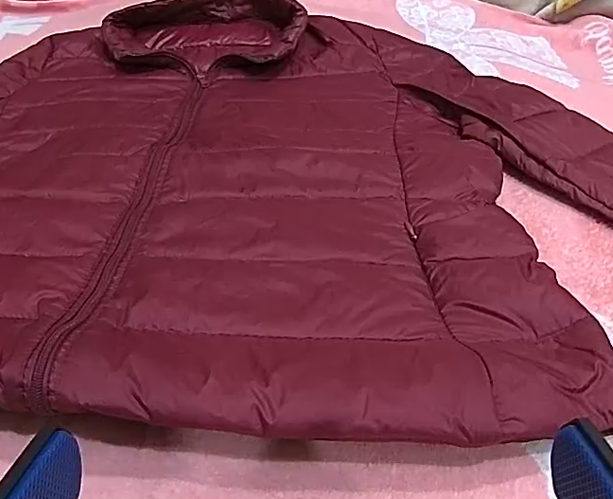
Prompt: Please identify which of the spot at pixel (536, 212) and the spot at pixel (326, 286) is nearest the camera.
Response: spot at pixel (326, 286)

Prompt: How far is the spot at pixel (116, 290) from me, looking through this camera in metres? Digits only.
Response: 0.302

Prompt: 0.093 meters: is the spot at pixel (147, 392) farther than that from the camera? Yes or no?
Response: Yes

